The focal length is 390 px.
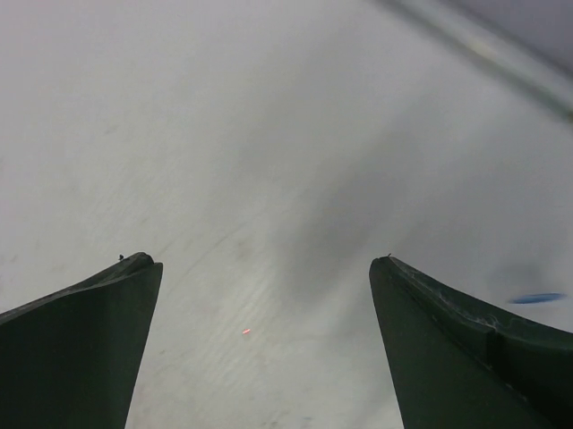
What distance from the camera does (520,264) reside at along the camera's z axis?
22.8cm

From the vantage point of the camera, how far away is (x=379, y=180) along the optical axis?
0.812 feet

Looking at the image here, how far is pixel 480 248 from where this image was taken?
23.3cm

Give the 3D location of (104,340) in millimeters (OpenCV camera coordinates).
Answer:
(-48, 33, 99)

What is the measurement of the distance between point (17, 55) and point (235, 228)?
0.242 m

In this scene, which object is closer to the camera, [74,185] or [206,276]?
[206,276]

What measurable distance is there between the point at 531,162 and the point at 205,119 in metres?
0.209

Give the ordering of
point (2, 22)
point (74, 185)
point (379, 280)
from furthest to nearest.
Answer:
point (2, 22) → point (74, 185) → point (379, 280)

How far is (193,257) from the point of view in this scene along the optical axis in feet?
0.884

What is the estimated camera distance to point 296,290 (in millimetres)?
253

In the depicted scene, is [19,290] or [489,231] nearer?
[489,231]

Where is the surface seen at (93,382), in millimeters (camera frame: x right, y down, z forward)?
(-48, 42, 94)

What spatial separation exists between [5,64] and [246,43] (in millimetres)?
213

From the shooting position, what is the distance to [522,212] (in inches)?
9.05

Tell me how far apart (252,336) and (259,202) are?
8.9cm

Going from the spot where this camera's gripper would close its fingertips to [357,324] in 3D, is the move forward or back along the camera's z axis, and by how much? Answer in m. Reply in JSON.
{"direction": "forward", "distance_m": 0.095}

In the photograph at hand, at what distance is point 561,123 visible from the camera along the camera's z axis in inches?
9.09

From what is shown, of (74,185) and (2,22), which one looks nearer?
(74,185)

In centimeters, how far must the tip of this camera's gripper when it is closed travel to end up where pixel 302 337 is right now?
12.0

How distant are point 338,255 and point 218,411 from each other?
133 mm

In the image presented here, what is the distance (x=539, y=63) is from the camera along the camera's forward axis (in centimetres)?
24.7

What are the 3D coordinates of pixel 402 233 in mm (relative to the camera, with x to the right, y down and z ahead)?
(71, 12, 242)

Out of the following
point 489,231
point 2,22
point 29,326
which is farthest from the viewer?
point 2,22

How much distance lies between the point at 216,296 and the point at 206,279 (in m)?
0.014

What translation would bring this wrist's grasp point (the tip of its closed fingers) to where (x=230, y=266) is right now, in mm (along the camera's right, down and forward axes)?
(-29, 18, 114)

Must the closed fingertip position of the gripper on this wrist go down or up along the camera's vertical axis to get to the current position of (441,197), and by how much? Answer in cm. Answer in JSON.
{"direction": "up", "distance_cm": 2.8}

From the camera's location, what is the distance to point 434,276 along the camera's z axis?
0.778 ft
